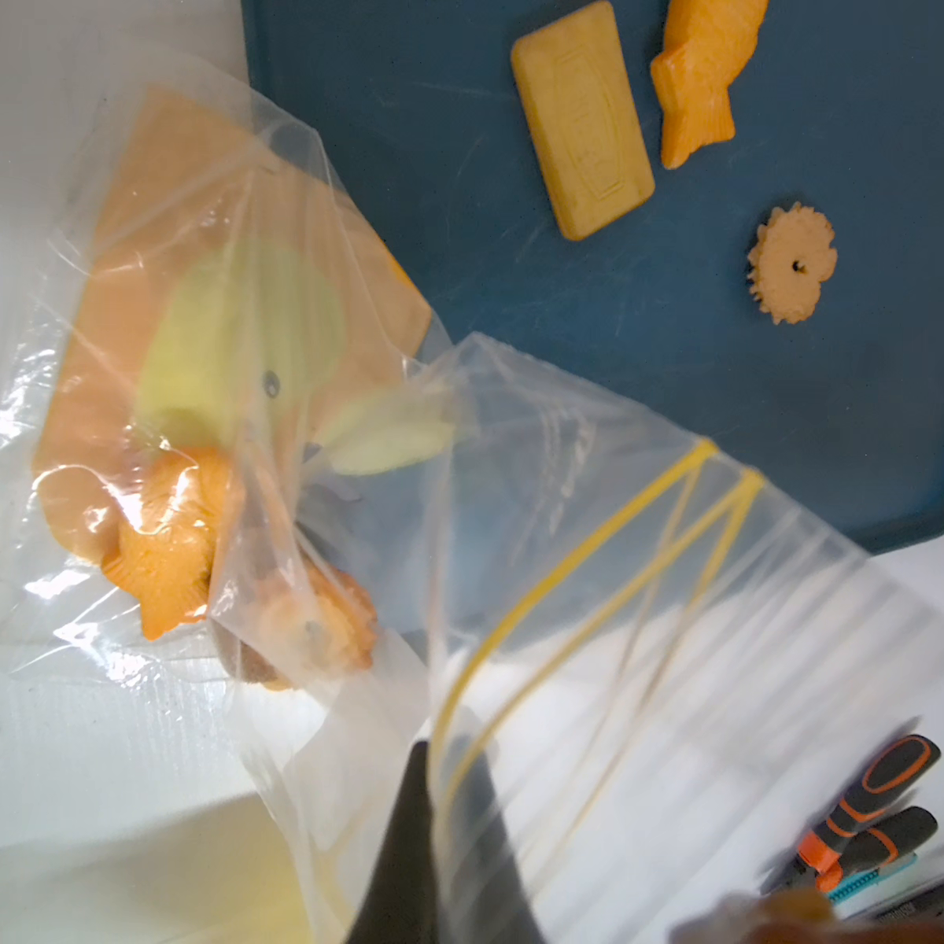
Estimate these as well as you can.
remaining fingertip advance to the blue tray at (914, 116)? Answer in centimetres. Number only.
19.6

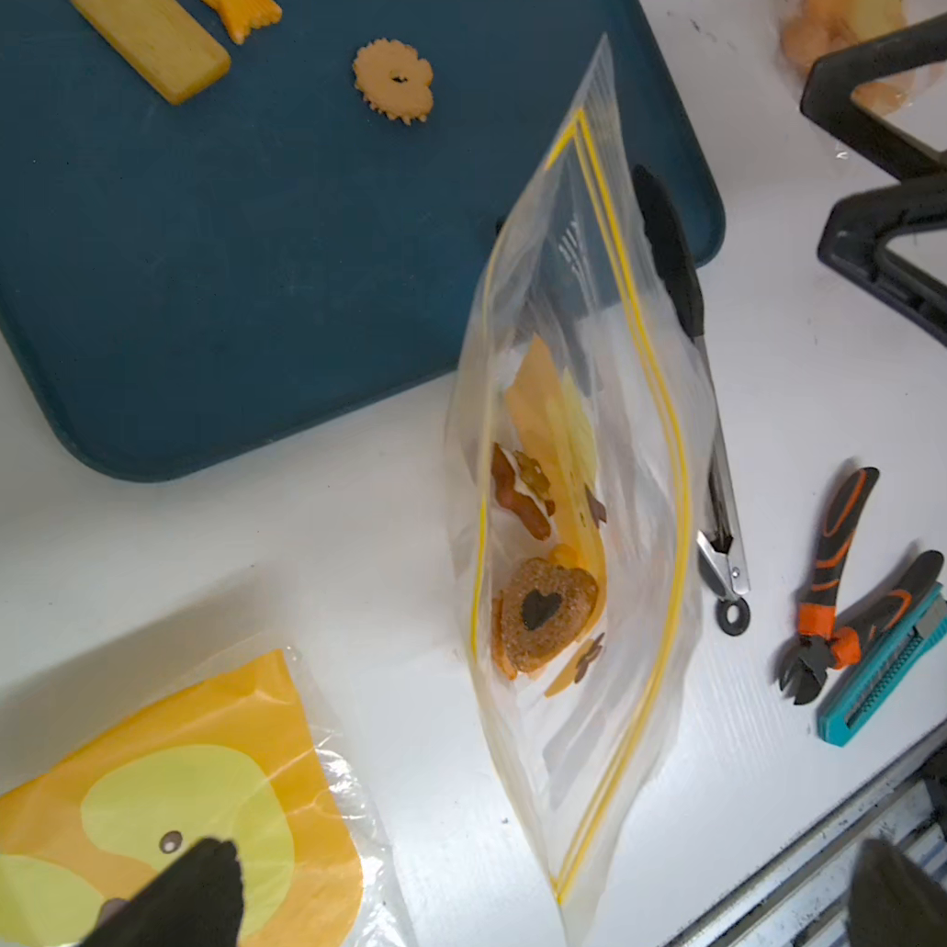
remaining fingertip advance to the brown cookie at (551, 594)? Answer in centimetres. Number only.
17.7

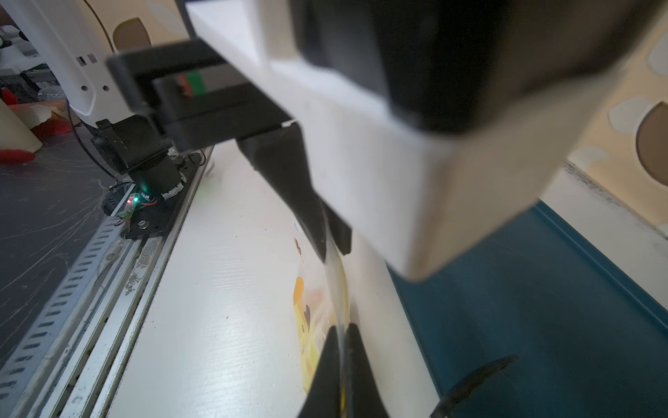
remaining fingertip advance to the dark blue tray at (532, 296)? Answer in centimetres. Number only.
13.8

